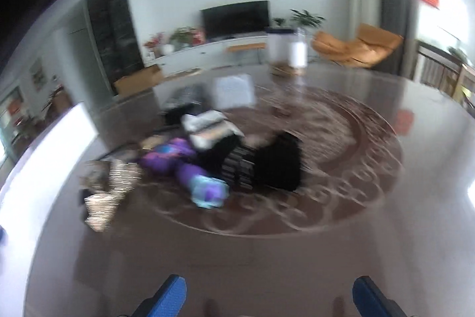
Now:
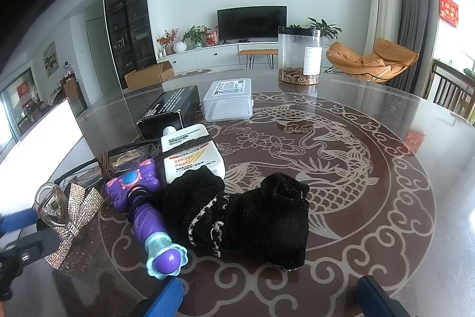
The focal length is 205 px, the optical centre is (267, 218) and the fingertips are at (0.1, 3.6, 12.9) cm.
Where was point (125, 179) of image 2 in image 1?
[163, 151]
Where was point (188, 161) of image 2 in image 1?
[211, 135]
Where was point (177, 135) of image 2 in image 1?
[196, 119]
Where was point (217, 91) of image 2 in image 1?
[220, 86]
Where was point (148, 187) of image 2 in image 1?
[185, 153]
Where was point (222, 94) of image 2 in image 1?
[225, 88]
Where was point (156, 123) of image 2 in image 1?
[176, 112]
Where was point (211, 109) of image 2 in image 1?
[217, 100]
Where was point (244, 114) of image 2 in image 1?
[245, 102]
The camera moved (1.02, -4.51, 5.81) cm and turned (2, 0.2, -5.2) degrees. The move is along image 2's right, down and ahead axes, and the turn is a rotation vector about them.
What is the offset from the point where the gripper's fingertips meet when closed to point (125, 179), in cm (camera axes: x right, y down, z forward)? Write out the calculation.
Same point in image 1: (163, 151)
Lens distortion: too large to triangulate
Depth ≈ 14.3 cm
Right of the camera ≈ -12.2 cm
Down from the camera ≈ -3.3 cm
From the fingertips = (right, down, depth) - fingertips = (-12.2, -3.3, 14.3) - (0.1, 3.6, 12.9) = (-12.3, -6.9, 1.4) cm
Would closing now pinch that exact spot? no
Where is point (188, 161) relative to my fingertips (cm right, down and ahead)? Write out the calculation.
Same point in image 1: (211, 135)
Lens distortion: small
With the camera's turn undone = (211, 135) rotated by (-2, -0.2, 5.2) degrees = (218, 138)
Shift in x = 218 - 188 = 30 px
Pixels from centre = 218 - 267 = -49 px
Depth = (focal length × move right - pixels from centre × move ahead) / shift = (205 × 1.02 - (-49) × 5.81) / 30 = (209.1 - (-284.69)) / 30 = 493.79 / 30 = 16.5 cm
Right of the camera ≈ -6.9 cm
Down from the camera ≈ -5.0 cm
From the fingertips = (right, down, depth) - fingertips = (-6.9, -5.0, 16.5) - (0.1, 3.6, 12.9) = (-7.0, -8.6, 3.6) cm
Would closing now pinch that exact spot? no
